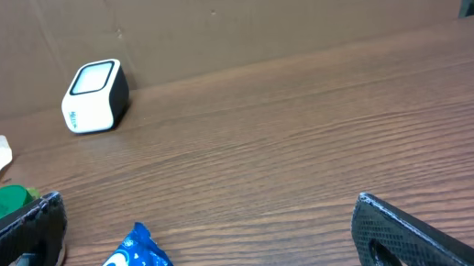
### Looking down the gripper's axis, how far ahead of the tips is the green-lidded jar? Report lengths in metres. Number only.
0.133

### Along the gripper's axis, how far is the teal packet ahead of the jaws? Report lengths in metres. Number only.
0.099

### Is the green-lidded jar on the left or right of the gripper as seen in the photo?
left

### How much up-down offset separates the teal packet from the TCP's approach line in the tool frame? Report lengths in metres. Number only. Count up as positive.
-0.147

### Checking alignment with the teal packet: does the arm go left or right?
left

